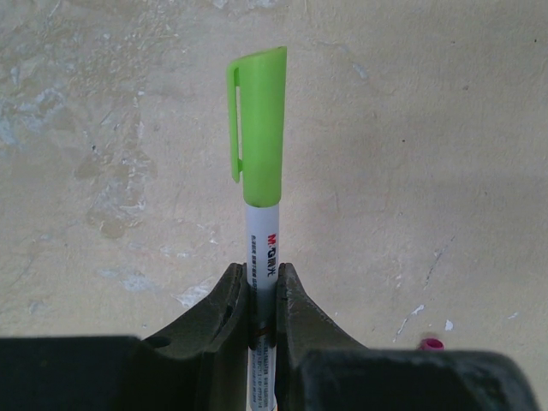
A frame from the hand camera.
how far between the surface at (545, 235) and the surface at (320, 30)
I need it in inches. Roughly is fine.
Measured point to point, the surface at (545, 235) and the surface at (320, 30) are 6 in apart.
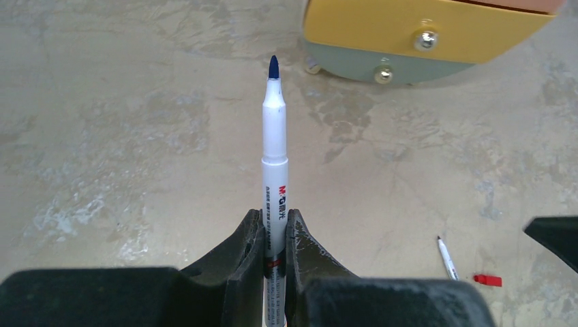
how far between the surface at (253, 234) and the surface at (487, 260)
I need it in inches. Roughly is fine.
Measured point to point, the surface at (253, 234) and the surface at (487, 260) are 16 in apart.
